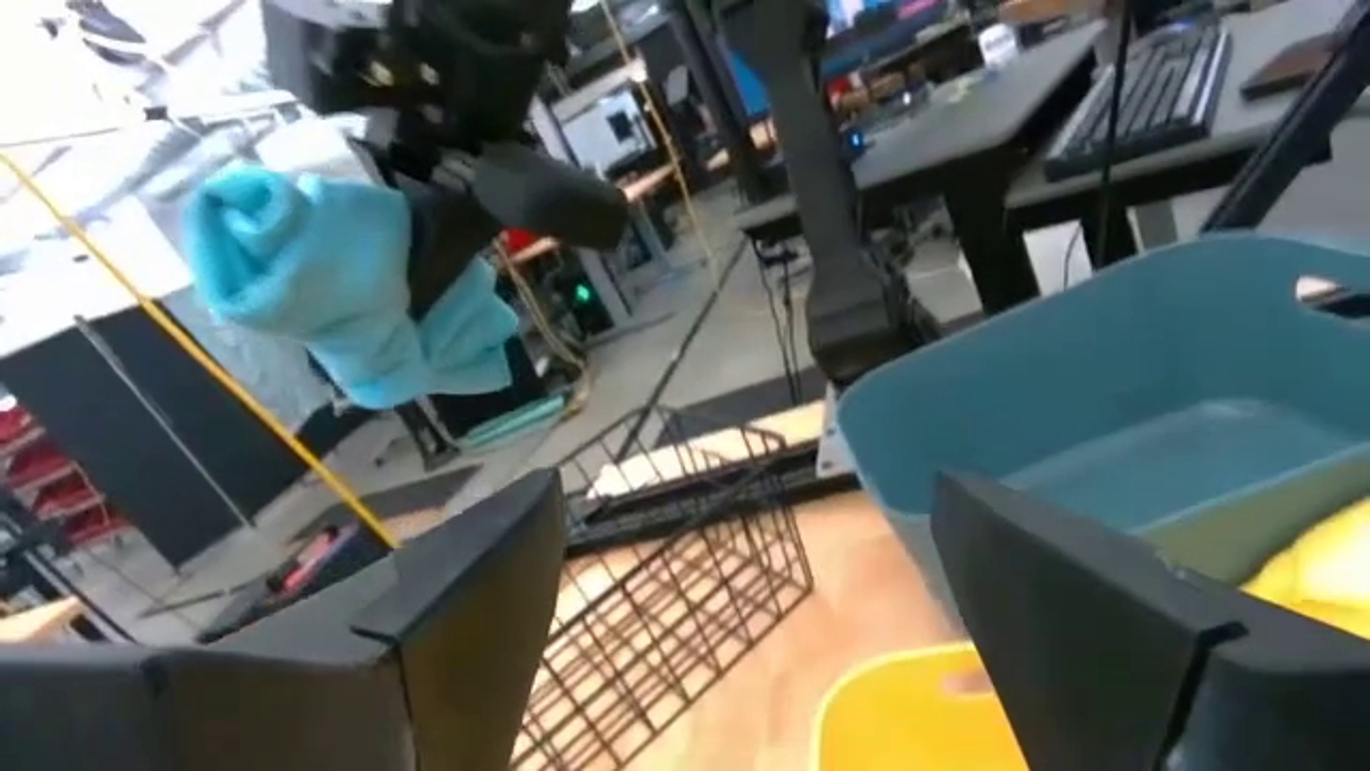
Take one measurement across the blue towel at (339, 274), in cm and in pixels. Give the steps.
Real span: about 16.1 cm
Edge pixels: (201, 186), (508, 381)
Apparent span = sqrt((508 - 201)^2 + (381 - 186)^2) = 364 px
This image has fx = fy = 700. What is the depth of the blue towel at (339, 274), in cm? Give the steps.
Distance from the camera = focal length * real span / apparent span = 700 * 16.1 / 364 = 31.0 cm
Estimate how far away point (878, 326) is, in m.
0.518
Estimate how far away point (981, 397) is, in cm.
47.7
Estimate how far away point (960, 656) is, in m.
0.302
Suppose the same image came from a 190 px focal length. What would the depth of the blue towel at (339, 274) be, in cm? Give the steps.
Distance from the camera = focal length * real span / apparent span = 190 * 16.1 / 364 = 8.4 cm
